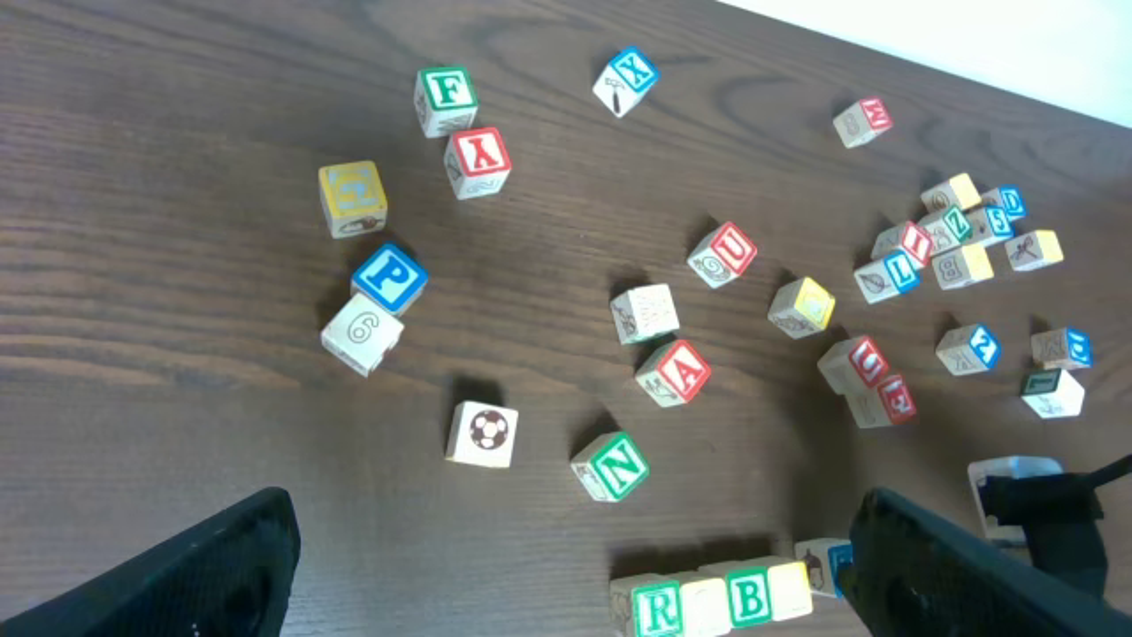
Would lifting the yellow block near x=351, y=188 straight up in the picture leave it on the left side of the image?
Yes
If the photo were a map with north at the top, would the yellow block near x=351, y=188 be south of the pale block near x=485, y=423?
No
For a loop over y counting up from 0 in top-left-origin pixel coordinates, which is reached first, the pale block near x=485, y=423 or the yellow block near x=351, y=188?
The yellow block
